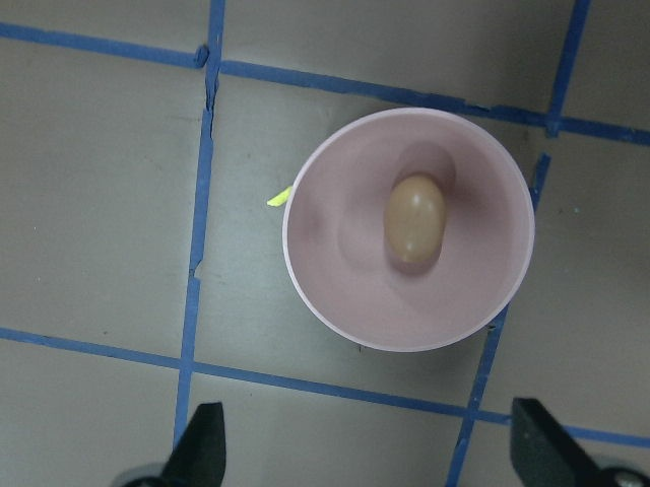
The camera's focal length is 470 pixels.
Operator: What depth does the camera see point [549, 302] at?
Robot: 36.1 cm
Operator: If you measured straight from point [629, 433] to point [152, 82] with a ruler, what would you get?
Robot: 46.4 cm
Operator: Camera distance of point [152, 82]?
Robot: 32.9 cm
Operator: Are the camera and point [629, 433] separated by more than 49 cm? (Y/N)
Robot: N
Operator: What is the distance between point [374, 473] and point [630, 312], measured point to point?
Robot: 24.6 cm
